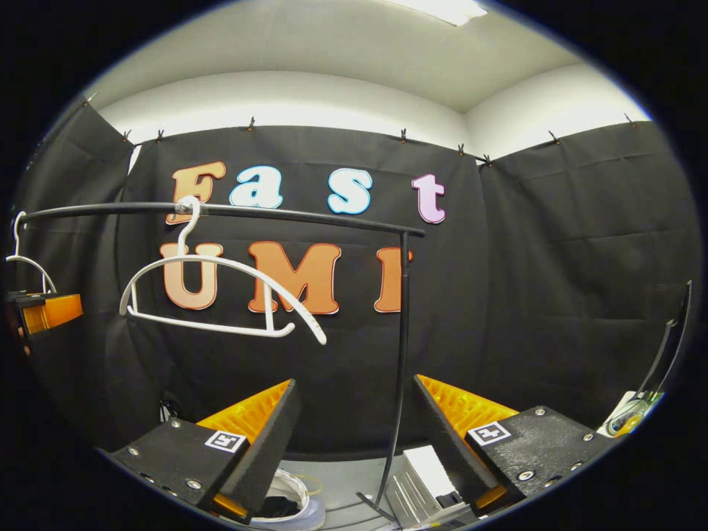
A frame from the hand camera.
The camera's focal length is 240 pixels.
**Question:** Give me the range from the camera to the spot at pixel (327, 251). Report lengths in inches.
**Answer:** 39.3

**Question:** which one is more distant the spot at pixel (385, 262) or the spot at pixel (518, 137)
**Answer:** spot at pixel (518, 137)

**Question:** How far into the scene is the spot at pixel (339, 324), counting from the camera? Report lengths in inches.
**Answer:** 39.4

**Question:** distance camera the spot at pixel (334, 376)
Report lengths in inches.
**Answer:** 38.8

